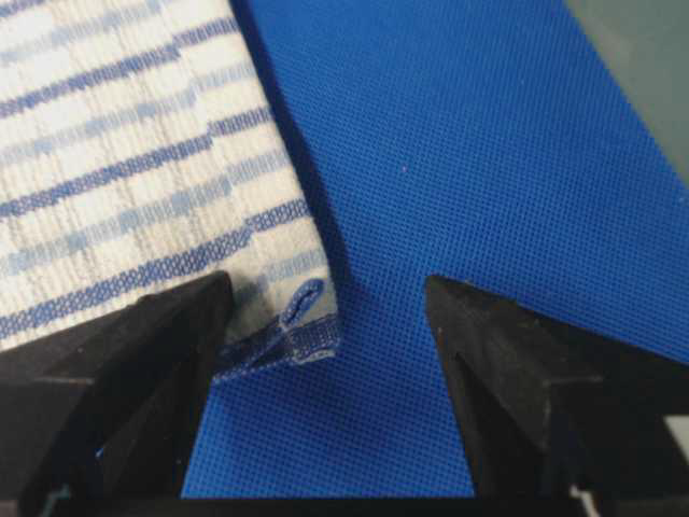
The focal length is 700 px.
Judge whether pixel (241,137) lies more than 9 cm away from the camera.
yes
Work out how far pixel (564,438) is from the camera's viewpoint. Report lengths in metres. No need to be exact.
0.08 m
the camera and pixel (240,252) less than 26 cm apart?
yes
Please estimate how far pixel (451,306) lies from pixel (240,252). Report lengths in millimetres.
66 mm
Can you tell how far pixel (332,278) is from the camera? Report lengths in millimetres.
178 mm
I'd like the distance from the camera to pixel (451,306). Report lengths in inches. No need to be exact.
5 in
